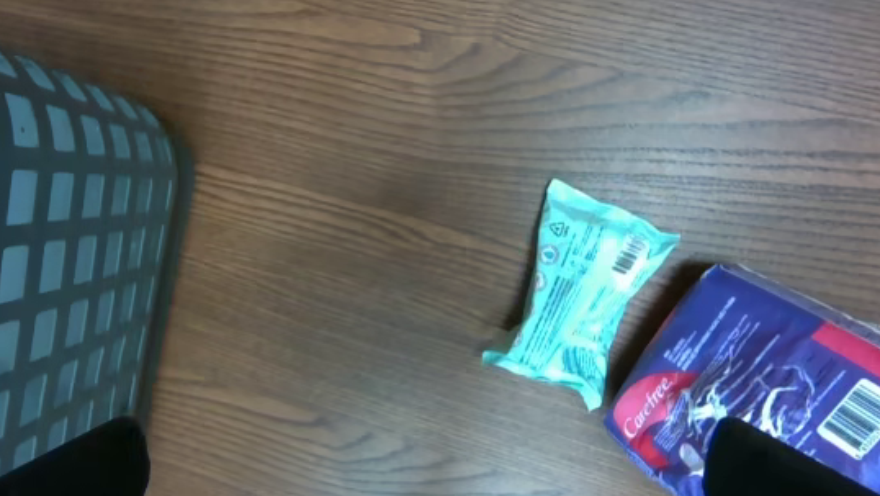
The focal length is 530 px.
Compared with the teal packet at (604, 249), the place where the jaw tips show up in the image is lower.
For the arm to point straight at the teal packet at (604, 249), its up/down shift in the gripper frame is 0.065 m down.
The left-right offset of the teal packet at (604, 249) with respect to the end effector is 0.116 m right.
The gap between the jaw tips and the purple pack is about 0.248 m.
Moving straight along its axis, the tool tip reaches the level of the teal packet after 0.226 m.
